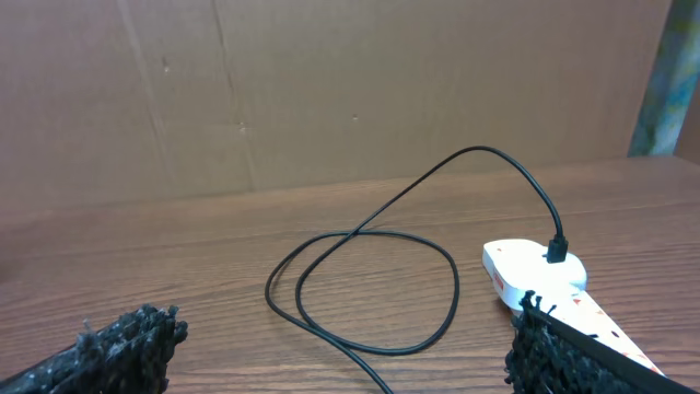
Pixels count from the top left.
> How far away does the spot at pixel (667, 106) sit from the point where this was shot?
about 58.6 centimeters
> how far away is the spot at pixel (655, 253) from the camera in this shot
about 38.5 centimeters
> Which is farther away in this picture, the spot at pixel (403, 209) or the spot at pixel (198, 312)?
the spot at pixel (403, 209)
